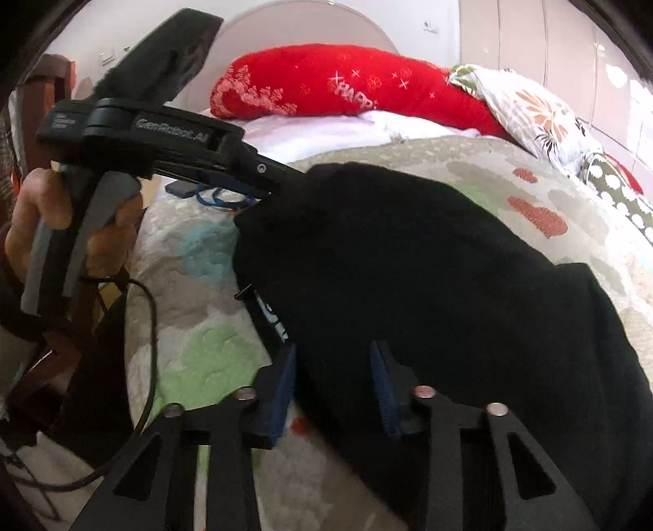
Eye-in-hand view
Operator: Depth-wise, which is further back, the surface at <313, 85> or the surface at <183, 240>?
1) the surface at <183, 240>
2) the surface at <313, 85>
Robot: 2
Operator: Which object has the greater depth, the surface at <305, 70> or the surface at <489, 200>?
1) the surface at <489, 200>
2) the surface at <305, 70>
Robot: 2
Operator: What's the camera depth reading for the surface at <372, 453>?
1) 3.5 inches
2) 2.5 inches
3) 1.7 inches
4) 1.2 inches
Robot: 1
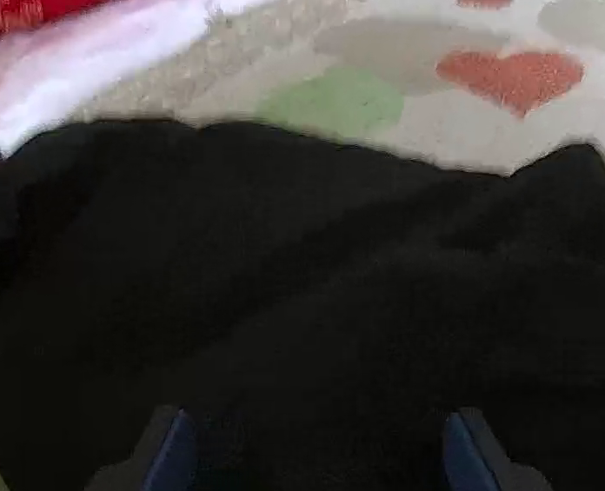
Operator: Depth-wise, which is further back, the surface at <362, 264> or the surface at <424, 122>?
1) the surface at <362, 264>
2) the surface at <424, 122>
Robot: 2
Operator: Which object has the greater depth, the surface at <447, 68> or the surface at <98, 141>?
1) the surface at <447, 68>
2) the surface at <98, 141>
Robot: 1
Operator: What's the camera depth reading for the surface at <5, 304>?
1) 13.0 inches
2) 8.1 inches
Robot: 2
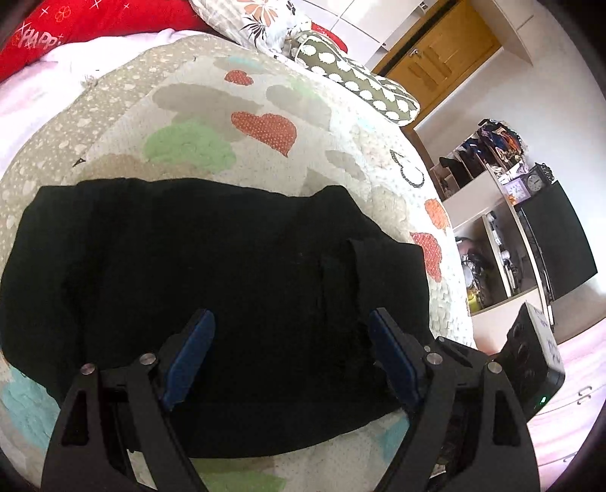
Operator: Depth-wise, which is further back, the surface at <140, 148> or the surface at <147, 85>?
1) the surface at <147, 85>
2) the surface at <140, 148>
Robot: 1
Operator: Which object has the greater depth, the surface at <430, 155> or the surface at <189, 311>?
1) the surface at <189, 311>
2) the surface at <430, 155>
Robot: 2
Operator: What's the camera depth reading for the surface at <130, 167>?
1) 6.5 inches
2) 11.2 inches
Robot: 1
